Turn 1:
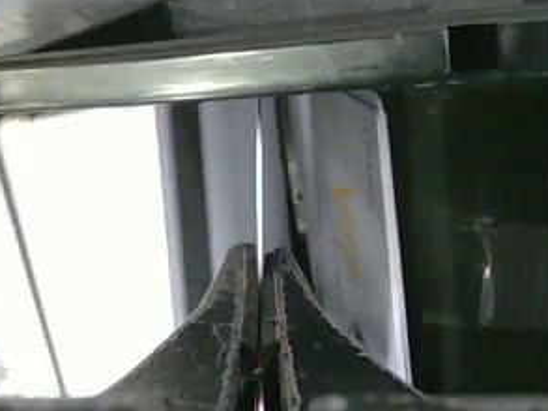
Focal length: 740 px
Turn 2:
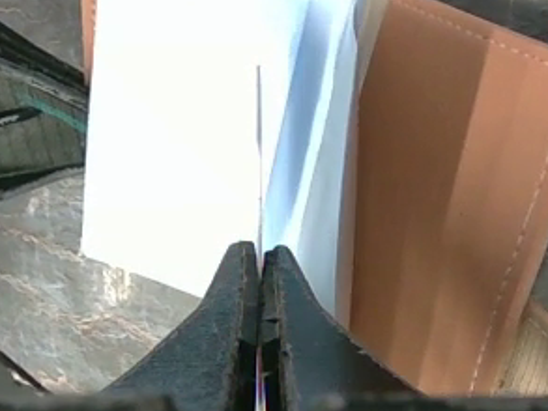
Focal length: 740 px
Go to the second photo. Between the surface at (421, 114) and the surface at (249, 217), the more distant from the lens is the surface at (249, 217).
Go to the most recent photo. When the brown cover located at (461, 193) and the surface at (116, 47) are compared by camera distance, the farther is the surface at (116, 47).
